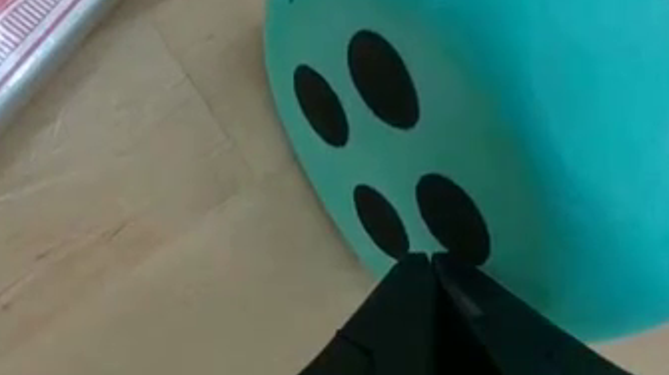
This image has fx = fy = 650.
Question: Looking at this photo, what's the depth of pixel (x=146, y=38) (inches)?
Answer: Roughly 5.5 in.

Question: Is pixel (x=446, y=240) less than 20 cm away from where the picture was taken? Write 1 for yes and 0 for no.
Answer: 1

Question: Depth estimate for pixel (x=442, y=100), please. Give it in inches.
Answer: Roughly 3.7 in.

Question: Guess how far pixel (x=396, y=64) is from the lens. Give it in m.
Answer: Roughly 0.098 m.

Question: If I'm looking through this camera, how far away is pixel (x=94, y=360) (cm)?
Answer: Roughly 13.5 cm.

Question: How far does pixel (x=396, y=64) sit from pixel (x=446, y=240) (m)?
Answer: Roughly 0.033 m.

